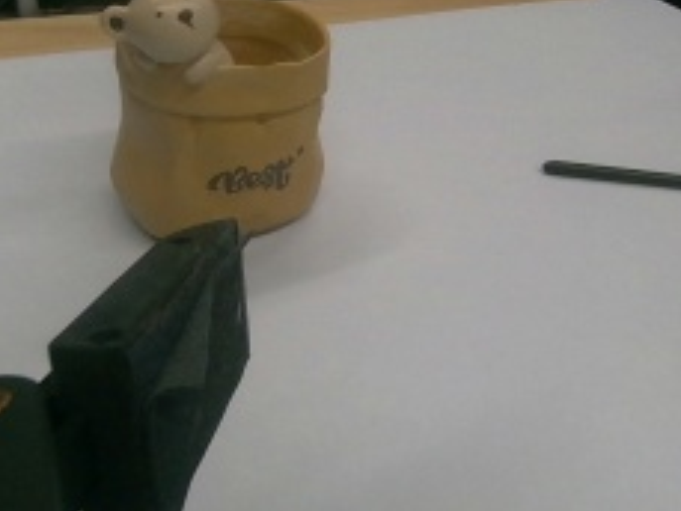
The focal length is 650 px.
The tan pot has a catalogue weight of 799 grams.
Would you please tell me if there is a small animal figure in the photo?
Yes, there is.
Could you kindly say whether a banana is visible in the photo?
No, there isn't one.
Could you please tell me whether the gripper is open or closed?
I can't tell for certain, as only one side of the gripper is clearly in view.
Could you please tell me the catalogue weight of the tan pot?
The tan pot's catalogue weight is 799 grams.
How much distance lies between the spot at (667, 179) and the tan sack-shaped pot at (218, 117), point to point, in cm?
25.2
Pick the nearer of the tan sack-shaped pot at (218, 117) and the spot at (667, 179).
tan sack-shaped pot
